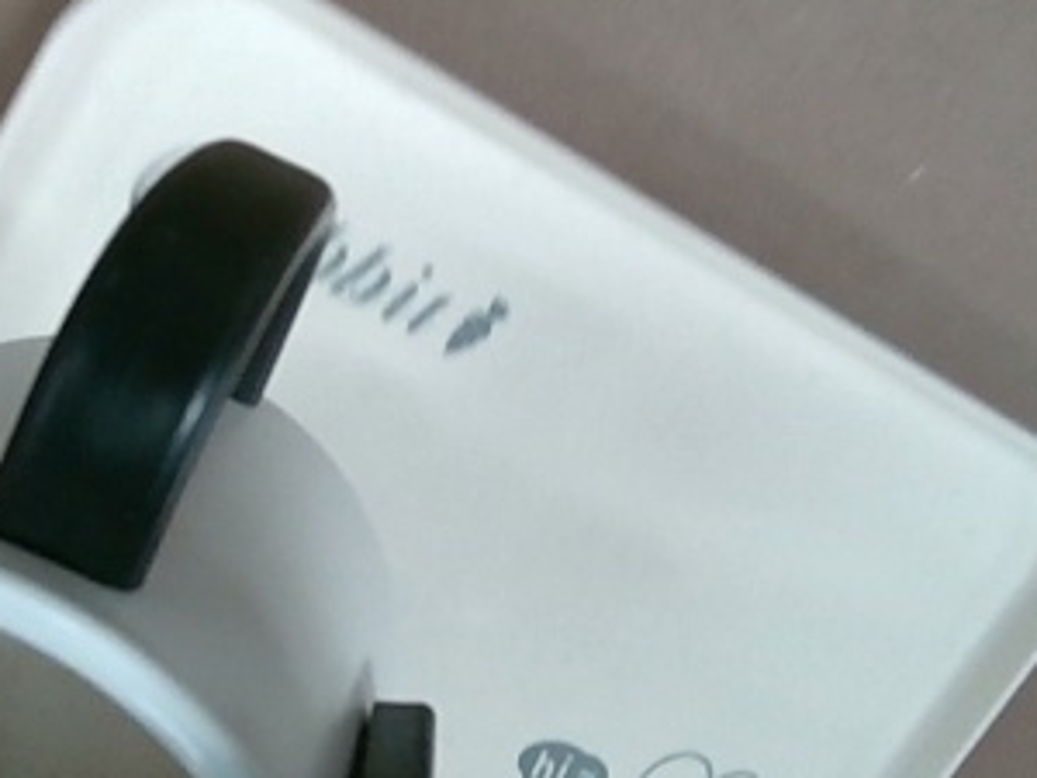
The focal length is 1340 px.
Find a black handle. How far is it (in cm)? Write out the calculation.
Location: (188, 306)
Edges: (59, 562), (264, 154)
Apparent size = sqrt((264 - 59)^2 + (562 - 154)^2) = 457 px
Actual size: about 4.2 cm
Depth = focal length * actual size / apparent size = 1340 * 4.2 / 457 = 12.3 cm
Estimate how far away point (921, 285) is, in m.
0.332
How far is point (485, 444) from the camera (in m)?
0.315
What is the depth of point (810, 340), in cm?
32.8
